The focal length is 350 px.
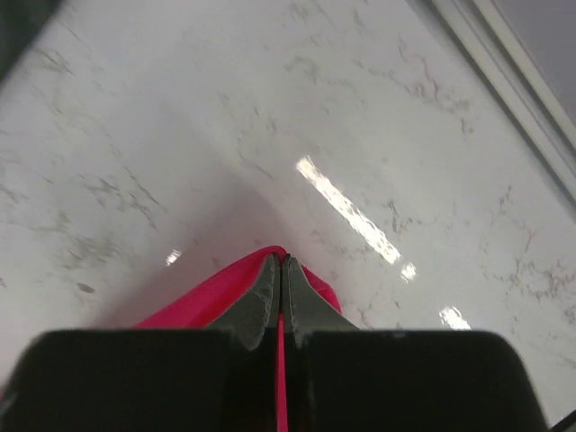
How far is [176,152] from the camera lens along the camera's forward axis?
0.221m

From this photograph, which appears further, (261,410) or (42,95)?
(42,95)

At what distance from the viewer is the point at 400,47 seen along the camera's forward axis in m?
0.215

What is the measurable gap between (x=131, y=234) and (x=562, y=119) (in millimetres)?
299

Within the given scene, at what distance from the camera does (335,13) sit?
0.682 feet

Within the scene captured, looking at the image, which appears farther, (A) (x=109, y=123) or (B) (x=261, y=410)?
(A) (x=109, y=123)

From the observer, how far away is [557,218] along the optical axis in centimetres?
25.1

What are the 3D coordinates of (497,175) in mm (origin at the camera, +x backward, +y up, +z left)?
(-239, 29, -145)

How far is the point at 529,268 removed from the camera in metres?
0.260

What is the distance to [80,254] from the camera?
23.3cm

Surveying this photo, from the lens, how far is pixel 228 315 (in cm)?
8.6

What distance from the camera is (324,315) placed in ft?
0.280

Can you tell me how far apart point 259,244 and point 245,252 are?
1.1 centimetres

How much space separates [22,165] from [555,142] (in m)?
0.350

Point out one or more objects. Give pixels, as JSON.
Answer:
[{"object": "red cloth", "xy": [211, 301]}]

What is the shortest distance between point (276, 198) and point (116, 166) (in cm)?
10.3

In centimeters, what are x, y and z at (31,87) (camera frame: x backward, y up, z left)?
(-20.6, 7.7, 15.1)

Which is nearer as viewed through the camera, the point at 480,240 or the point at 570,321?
the point at 480,240
